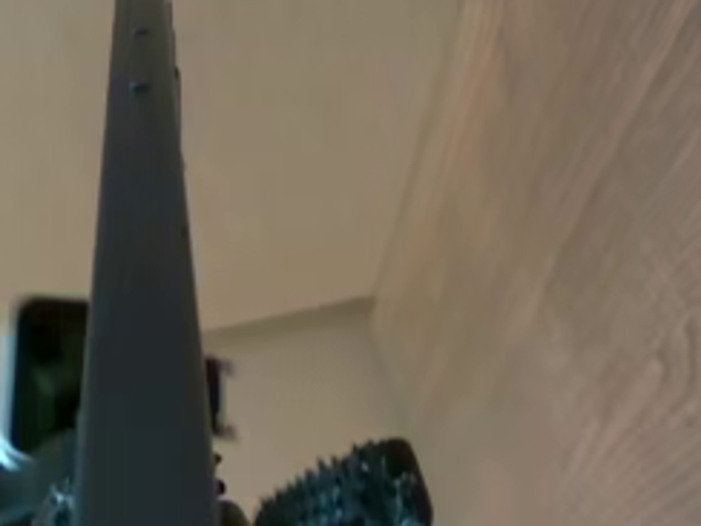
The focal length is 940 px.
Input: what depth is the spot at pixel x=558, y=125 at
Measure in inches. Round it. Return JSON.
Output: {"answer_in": 21}
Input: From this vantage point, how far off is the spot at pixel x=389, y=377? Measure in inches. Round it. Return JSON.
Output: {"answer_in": 40}
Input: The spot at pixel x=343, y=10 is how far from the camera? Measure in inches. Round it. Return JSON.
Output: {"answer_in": 23}
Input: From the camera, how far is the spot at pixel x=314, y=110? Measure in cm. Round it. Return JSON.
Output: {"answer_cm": 67}
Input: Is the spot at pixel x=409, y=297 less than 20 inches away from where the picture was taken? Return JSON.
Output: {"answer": false}
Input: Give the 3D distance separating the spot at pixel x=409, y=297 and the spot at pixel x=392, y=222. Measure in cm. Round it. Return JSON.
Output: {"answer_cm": 7}
